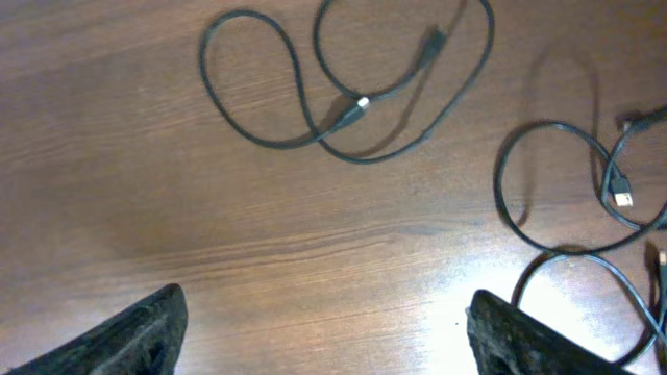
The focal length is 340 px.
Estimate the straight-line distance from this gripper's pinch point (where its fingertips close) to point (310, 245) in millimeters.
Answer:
284

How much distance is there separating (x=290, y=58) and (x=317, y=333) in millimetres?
307

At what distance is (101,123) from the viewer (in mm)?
386

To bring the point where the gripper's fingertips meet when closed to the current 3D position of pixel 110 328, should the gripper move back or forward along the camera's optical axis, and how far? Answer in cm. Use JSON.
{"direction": "back", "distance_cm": 2.7}

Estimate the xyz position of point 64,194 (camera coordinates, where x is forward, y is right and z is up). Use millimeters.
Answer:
(391, -312, -10)

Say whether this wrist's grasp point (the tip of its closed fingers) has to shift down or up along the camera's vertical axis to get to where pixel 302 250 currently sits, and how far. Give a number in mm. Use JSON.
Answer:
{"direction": "down", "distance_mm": 37}

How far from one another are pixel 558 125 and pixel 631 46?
0.360 ft

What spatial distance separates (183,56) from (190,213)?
176 mm

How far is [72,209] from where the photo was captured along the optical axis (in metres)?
0.39

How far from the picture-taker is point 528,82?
358 millimetres

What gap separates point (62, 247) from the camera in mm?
393

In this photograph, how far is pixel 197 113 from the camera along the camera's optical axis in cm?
37.9

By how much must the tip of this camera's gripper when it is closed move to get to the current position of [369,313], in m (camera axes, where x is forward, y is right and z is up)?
(0.279, 0.043, -0.106)

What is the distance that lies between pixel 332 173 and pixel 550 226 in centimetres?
24.1

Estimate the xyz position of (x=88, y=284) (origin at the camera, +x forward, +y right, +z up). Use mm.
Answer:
(392, -284, -116)

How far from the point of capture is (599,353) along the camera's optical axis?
14.22 inches

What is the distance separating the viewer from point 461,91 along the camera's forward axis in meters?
0.36

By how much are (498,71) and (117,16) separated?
0.43 m

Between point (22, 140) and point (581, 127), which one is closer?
point (581, 127)

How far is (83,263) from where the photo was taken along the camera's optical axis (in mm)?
392

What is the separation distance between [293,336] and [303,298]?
0.05 meters

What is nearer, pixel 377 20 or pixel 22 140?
pixel 377 20

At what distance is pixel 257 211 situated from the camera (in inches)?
14.89

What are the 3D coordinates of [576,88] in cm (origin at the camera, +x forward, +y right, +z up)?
(35.5, 26.1, 10.4)

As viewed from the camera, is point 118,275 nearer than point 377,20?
No
